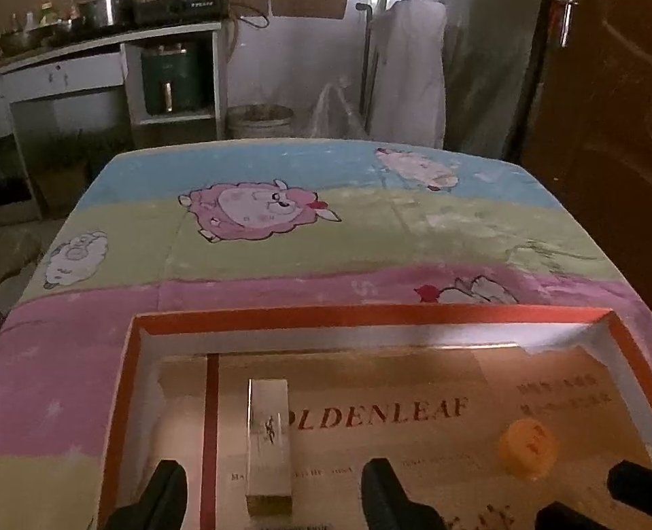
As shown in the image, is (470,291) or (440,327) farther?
(470,291)

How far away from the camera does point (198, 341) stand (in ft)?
0.673

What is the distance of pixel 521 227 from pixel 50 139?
6.115 ft

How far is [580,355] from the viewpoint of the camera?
0.241m

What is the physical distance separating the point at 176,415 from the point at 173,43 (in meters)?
1.562

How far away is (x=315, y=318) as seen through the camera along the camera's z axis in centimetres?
21.0

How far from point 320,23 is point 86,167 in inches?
47.19

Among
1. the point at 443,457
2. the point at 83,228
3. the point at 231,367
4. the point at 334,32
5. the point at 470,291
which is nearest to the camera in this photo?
the point at 443,457

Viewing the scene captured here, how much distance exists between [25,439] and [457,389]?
232mm

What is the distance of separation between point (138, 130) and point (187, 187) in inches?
51.39

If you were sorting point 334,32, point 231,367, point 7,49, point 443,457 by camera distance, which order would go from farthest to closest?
point 334,32, point 7,49, point 231,367, point 443,457

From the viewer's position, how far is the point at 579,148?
780 millimetres

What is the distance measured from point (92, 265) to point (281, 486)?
0.225 meters

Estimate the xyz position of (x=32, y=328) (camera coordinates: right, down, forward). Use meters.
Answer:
(-0.187, 0.032, 0.219)

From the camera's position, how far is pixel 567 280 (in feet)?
1.059

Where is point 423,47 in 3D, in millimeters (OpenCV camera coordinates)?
(315, -692, 1161)

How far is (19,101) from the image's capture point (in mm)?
1209

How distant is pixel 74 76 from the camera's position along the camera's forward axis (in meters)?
1.212

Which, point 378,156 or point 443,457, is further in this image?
point 378,156

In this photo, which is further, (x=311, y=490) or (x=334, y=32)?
(x=334, y=32)

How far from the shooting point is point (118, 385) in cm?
15.7

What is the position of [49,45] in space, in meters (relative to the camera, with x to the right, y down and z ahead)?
(-0.942, -0.887, 1.139)

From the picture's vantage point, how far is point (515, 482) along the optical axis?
16.6 centimetres
